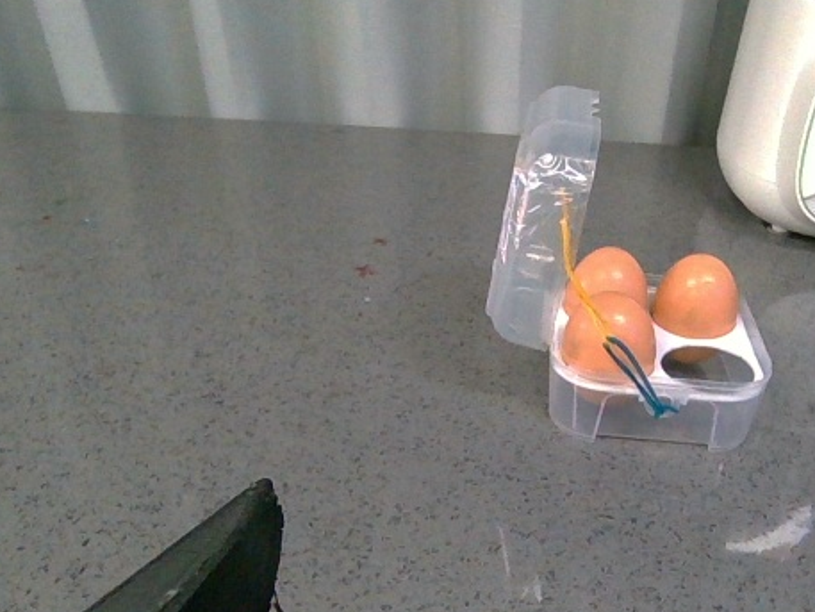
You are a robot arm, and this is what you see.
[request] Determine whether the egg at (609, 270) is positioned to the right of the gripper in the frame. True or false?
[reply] true
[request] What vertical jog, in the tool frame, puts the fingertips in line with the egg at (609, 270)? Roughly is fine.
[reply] Move the gripper 0.07 m down.
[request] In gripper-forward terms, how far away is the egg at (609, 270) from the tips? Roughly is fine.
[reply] 0.24 m ahead.
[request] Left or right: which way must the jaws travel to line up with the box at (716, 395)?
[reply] Right, no doubt.
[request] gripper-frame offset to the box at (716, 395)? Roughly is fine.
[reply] Shift 0.08 m right, 0.10 m down and 0.18 m forward.
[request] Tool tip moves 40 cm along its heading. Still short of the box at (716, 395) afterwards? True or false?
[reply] false
